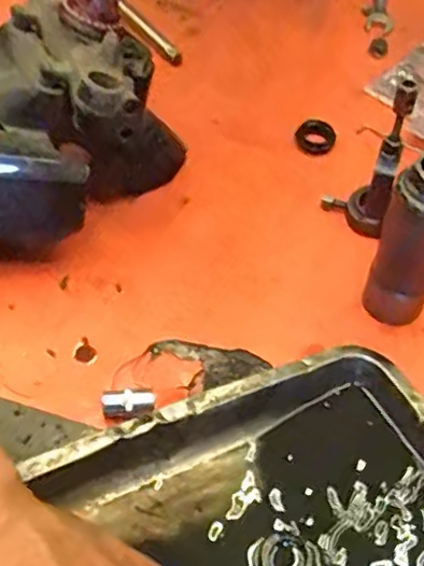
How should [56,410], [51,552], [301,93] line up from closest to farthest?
[51,552] → [56,410] → [301,93]

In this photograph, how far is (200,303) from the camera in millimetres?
586

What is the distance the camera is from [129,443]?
458 mm

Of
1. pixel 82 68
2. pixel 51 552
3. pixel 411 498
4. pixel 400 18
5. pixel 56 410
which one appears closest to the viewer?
pixel 51 552

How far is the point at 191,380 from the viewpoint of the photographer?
537 mm

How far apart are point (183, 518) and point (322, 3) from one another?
693 millimetres

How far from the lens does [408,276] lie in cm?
53.1

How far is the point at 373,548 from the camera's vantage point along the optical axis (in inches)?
16.87

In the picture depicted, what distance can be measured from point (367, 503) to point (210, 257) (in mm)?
280

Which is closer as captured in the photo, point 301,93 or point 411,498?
point 411,498

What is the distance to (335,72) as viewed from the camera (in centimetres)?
83.3

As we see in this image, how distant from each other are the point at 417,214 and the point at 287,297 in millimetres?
140

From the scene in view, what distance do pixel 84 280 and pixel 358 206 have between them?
266mm

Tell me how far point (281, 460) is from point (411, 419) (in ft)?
0.34

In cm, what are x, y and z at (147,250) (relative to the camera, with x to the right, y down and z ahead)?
(-5.8, -2.7, 63.6)

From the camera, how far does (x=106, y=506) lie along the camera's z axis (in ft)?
1.43

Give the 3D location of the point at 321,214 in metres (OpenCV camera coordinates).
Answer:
(0.109, -0.065, 0.663)

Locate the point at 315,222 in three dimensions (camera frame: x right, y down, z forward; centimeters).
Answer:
(10.2, -5.7, 65.2)

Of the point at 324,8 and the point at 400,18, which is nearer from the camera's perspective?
the point at 324,8

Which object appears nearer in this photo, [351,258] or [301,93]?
[351,258]

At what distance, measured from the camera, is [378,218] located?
618 millimetres

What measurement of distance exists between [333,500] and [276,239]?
27.2cm

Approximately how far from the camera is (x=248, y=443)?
0.48m
